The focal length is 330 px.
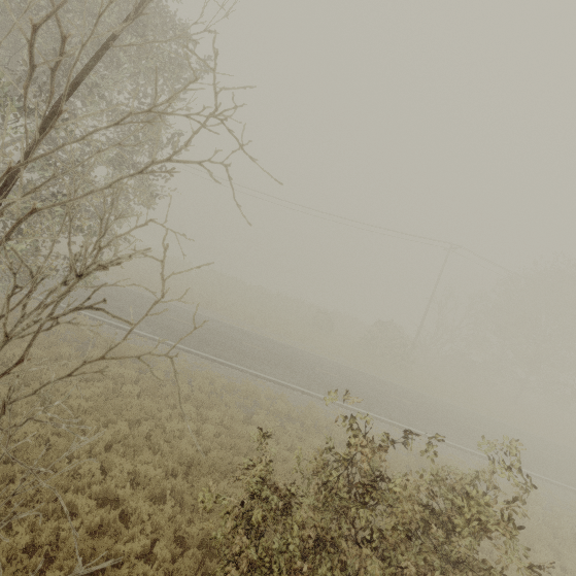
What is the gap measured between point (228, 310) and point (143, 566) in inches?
876

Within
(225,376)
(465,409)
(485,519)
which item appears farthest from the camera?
(465,409)

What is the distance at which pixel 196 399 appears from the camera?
13.2 meters

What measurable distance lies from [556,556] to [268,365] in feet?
44.9

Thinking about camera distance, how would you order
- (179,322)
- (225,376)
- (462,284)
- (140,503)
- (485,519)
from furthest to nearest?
(462,284)
(179,322)
(225,376)
(140,503)
(485,519)

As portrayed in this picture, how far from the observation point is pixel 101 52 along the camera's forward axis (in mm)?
3960

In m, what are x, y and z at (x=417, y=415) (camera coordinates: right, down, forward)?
(7.55, 7.46, 19.50)

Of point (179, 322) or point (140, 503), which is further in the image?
point (179, 322)

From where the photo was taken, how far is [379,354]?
30.3 meters

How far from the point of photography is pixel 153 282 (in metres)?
28.0

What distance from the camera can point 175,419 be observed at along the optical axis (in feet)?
36.1

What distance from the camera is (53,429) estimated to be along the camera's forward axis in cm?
897

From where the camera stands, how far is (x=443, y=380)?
101 ft

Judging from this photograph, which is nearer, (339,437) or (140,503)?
(140,503)

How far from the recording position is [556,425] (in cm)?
2870

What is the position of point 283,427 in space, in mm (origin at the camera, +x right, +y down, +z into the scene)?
(-189, 5758, 13739)

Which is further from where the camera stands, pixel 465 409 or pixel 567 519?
pixel 465 409

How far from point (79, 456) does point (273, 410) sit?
746cm

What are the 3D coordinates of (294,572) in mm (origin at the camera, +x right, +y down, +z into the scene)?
(98, 4883, 5746)

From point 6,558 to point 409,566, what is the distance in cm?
706
